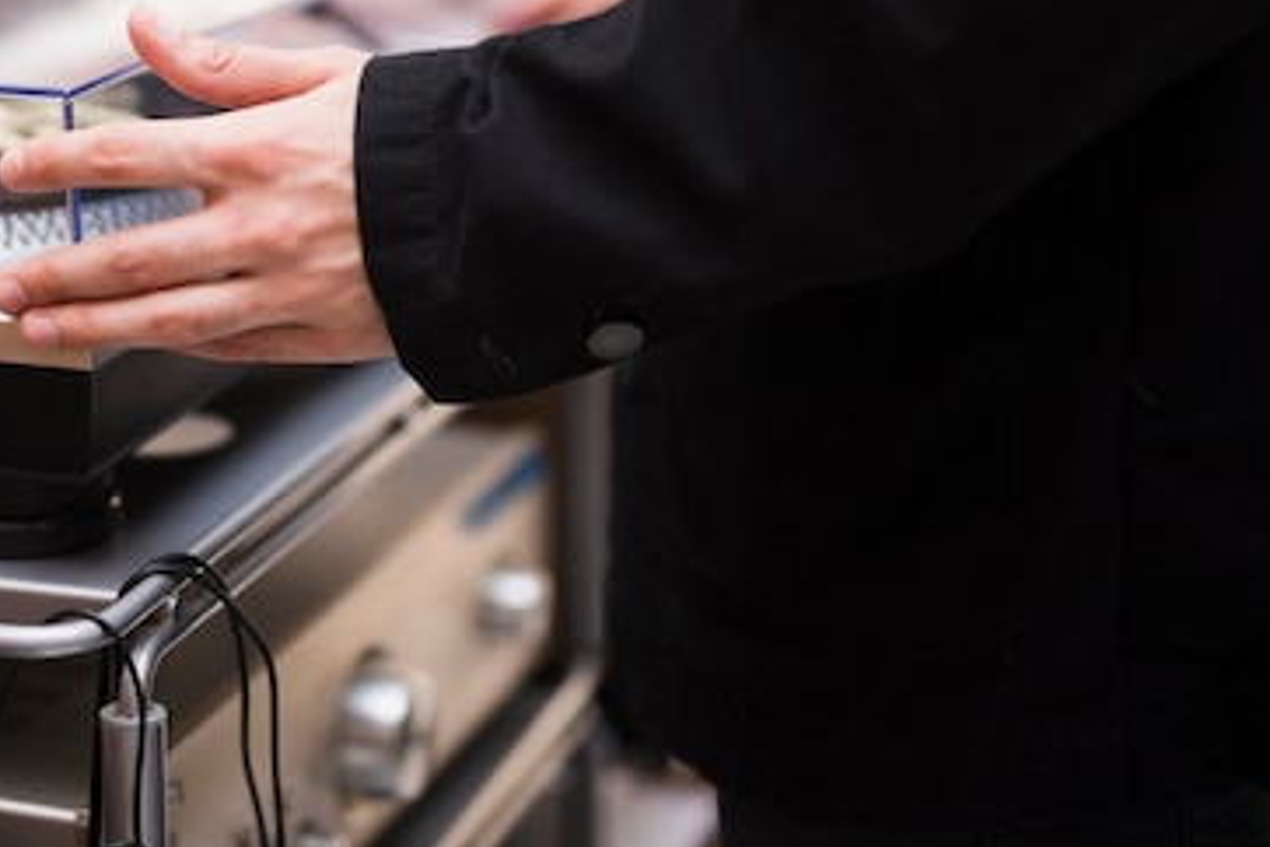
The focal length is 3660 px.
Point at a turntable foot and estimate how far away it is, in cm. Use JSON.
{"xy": [12, 516], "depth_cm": 127.4}
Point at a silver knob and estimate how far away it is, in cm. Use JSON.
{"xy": [386, 733], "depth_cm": 141.8}
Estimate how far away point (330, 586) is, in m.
1.449
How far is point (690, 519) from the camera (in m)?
1.283
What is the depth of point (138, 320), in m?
1.179
